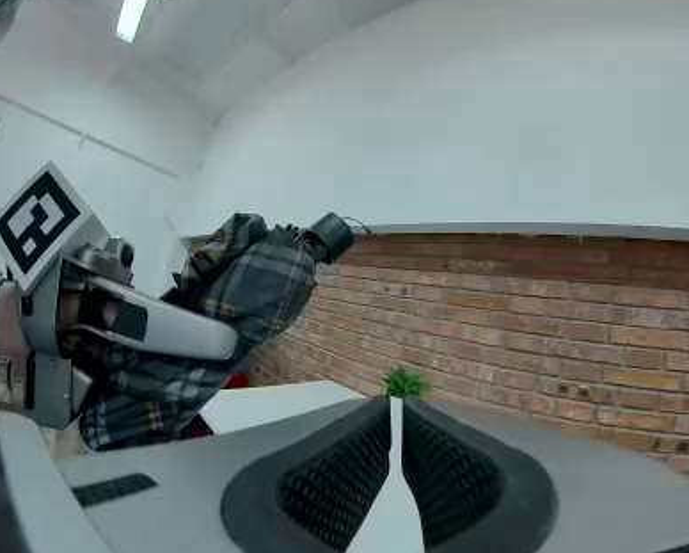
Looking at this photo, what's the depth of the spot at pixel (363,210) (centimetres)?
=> 114.1cm.
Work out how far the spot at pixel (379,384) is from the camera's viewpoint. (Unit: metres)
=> 1.067m.
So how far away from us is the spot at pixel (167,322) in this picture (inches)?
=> 6.4in.
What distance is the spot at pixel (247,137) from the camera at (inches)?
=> 93.5in.
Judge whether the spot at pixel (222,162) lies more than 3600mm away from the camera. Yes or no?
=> No.
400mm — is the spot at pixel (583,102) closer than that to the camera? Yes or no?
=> No.
